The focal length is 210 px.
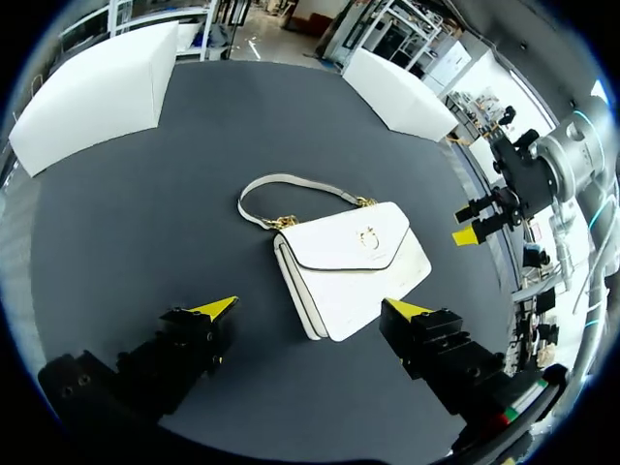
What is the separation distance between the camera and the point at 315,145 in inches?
14.76

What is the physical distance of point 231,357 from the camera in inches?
7.36

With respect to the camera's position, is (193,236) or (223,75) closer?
(193,236)

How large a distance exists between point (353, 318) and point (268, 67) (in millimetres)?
688

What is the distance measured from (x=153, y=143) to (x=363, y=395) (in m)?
0.515

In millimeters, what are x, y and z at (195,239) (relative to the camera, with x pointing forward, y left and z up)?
(227, 142, -11)

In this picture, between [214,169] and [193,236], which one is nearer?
[193,236]

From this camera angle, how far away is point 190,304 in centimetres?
19.5

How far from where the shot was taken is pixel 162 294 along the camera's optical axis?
0.185 meters

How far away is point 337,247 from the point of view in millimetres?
233

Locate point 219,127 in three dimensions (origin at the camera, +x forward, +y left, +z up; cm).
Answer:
(31.2, 16.3, 18.8)

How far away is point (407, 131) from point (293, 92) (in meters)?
0.377

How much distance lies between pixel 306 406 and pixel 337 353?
86 mm

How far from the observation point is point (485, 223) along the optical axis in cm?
20.2

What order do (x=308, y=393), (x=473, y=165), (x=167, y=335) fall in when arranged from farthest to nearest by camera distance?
(x=473, y=165) → (x=308, y=393) → (x=167, y=335)

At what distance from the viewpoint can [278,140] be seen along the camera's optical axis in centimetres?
34.6

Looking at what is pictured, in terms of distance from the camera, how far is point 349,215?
26.9 centimetres

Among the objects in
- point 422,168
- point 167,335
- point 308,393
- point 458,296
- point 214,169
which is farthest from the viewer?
point 422,168

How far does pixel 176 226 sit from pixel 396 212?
320 mm

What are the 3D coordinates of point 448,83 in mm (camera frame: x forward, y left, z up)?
(3167, -3402, 3618)

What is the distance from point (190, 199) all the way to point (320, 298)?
0.211m

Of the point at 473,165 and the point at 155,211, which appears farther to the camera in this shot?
the point at 473,165

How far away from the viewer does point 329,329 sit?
0.618ft
